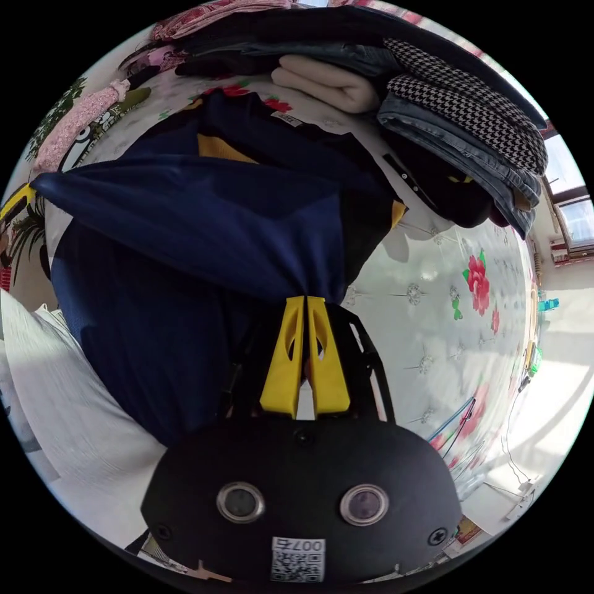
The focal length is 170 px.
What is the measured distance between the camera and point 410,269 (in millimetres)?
221

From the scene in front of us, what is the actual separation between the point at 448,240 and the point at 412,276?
14.8 centimetres

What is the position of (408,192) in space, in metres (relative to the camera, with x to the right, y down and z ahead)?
(0.194, -0.195, 0.232)

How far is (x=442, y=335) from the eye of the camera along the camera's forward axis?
0.231 m

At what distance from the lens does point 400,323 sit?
0.215 meters

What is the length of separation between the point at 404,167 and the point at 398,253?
0.190 meters

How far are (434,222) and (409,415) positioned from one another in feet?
1.118

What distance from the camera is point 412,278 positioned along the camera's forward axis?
0.221 metres

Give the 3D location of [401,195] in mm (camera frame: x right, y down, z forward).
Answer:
(173, -179, 227)

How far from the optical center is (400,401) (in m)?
0.216

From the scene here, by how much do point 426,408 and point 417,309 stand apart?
187mm

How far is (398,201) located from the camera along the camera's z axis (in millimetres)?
212

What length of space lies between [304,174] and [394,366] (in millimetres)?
289

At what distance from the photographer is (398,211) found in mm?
203

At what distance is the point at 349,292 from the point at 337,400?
0.523 feet

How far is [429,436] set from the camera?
231 millimetres

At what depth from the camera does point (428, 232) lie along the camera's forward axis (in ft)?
0.767

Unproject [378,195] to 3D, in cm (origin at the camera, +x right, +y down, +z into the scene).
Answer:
(11.7, -15.6, 20.9)
